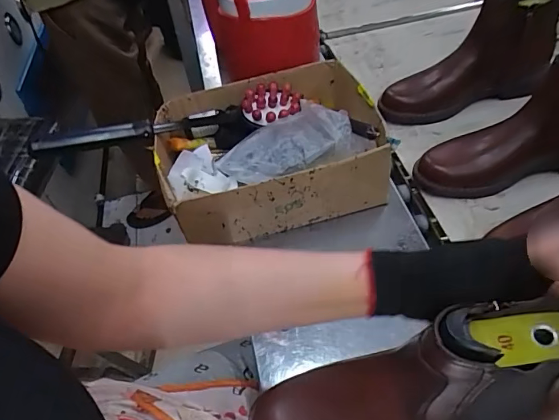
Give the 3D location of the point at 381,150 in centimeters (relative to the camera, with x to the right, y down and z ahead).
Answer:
(11.5, -6.7, 51.2)

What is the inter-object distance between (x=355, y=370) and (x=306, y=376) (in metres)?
0.055

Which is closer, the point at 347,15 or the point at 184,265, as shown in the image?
the point at 184,265

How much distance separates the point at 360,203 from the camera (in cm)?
57.2

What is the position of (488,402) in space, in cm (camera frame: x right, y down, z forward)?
(15.0, 13.8, 33.0)

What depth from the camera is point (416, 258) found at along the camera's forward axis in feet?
1.082

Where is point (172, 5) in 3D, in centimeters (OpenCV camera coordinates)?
(-20.2, -38.4, 83.5)

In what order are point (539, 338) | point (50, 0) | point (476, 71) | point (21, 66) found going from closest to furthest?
point (539, 338), point (476, 71), point (50, 0), point (21, 66)

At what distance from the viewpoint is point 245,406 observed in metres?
0.463

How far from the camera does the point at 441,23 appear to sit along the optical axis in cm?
87.6

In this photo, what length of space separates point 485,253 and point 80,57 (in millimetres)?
1058

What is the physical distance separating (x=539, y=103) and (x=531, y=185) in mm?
107

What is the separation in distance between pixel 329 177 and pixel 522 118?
26.4 centimetres

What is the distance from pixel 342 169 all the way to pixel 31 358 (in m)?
0.384

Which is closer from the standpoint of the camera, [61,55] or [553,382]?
[553,382]

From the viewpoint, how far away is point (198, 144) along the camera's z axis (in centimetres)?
60.7

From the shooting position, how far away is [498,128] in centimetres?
59.6

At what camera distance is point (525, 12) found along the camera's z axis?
2.121ft

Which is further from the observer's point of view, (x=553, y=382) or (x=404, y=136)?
(x=404, y=136)

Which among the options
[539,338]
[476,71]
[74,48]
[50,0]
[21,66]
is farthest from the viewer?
[21,66]

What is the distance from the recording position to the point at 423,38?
855 millimetres

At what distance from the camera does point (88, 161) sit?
123.2 centimetres

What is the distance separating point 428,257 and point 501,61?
1.595 ft
